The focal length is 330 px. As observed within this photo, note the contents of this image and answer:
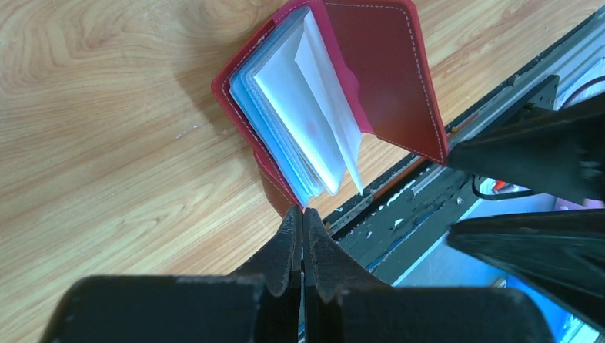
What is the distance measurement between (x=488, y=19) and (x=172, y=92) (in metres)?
0.297

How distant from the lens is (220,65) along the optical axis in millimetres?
175

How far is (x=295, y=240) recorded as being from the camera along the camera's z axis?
0.102 m

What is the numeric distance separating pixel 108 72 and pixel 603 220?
19.3cm

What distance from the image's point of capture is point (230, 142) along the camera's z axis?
194 mm

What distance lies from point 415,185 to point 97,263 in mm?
278

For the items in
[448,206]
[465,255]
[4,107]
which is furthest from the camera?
[465,255]

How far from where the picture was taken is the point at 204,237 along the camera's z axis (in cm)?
20.7

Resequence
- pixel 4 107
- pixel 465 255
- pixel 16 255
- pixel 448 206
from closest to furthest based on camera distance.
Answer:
pixel 4 107
pixel 16 255
pixel 448 206
pixel 465 255

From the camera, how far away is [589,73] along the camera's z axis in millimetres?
546

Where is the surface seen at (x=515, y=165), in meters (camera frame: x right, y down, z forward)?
(0.095, -0.003, 0.146)

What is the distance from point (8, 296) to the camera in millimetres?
154

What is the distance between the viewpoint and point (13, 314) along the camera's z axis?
0.519ft

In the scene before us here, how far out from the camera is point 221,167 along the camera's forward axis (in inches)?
7.76

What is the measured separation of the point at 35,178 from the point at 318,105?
0.137 m

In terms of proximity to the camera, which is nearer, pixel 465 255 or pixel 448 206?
pixel 448 206

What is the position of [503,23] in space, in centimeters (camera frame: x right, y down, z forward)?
(19.9, -14.7, 32.6)

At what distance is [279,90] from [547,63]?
17.32 inches

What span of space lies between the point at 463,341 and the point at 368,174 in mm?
258

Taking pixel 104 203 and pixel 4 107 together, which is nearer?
pixel 4 107

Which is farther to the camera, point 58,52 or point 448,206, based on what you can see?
point 448,206

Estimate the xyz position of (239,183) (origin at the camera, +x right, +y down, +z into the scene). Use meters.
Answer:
(-0.039, 0.007, 0.209)

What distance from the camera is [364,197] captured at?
0.302 m
